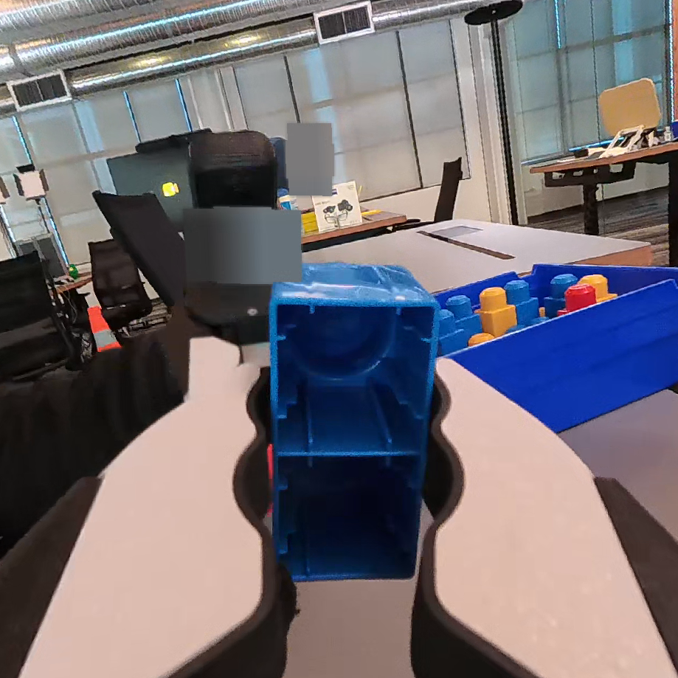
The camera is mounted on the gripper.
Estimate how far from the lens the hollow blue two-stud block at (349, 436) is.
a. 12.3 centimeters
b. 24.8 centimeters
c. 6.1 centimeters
a.
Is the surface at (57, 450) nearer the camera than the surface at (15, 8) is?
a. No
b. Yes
b.
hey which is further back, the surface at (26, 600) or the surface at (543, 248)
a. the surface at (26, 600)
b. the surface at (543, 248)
b.
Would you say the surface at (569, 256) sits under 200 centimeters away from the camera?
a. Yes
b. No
a.
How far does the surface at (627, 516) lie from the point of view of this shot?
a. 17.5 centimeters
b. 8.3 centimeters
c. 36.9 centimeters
b.
